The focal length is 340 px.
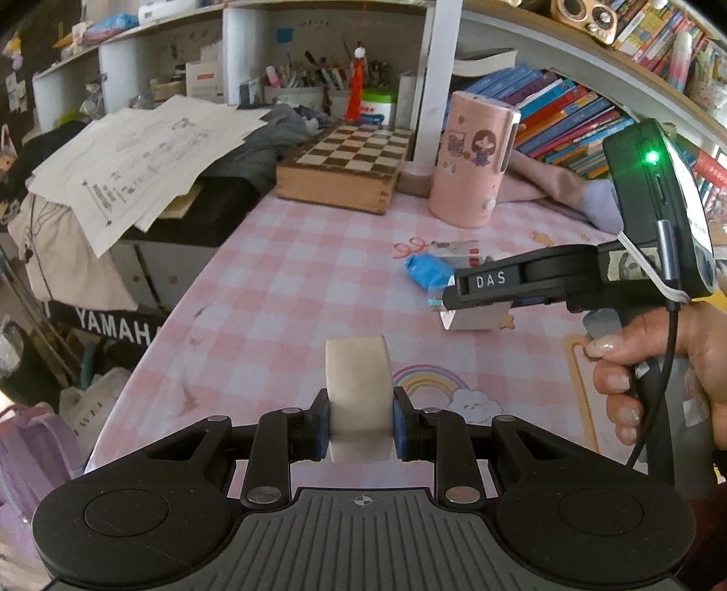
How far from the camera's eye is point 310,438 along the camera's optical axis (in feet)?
0.305

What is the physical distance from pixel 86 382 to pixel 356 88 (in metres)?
1.160

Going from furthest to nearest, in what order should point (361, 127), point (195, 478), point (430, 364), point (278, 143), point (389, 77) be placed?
point (389, 77)
point (361, 127)
point (278, 143)
point (430, 364)
point (195, 478)

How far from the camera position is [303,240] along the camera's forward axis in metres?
0.364

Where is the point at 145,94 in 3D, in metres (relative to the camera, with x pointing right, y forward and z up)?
(-0.634, 0.671, 0.629)

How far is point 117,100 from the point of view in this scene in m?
0.599

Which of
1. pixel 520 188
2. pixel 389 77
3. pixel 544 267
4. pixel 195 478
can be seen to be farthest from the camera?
pixel 389 77

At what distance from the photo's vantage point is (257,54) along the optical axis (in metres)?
0.608

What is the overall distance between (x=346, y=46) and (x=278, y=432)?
33.19 inches

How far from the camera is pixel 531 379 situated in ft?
0.855

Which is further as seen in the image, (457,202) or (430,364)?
(457,202)

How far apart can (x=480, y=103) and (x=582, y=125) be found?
40.6 cm

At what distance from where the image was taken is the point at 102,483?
0.167ft

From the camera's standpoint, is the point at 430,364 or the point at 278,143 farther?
the point at 278,143

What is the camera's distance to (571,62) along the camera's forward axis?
0.537 meters

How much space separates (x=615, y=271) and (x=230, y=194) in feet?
1.384

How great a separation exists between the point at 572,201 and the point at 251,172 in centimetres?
51.1

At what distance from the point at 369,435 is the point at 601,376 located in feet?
0.405

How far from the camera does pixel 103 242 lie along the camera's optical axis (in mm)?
333

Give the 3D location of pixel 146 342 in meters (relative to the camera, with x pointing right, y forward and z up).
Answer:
(-0.578, 0.763, -0.078)

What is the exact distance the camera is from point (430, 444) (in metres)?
0.093

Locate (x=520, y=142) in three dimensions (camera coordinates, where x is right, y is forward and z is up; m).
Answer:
(0.309, 0.570, 0.342)

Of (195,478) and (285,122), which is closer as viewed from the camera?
(195,478)
